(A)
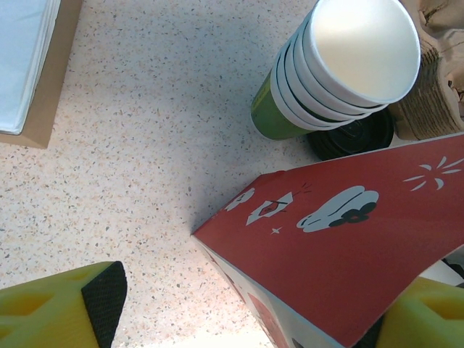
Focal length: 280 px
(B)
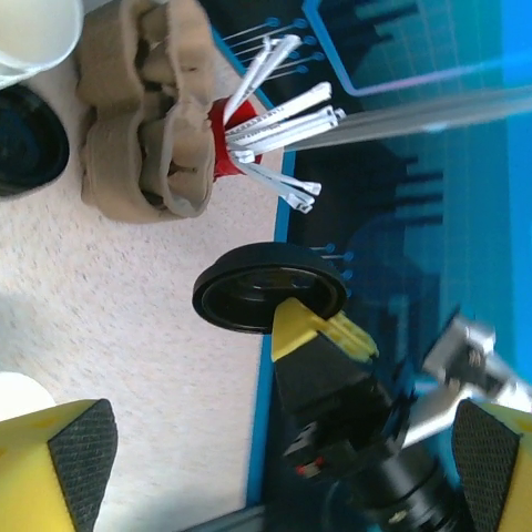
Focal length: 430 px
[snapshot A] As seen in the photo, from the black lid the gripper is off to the left.
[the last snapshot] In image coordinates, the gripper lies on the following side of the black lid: right.
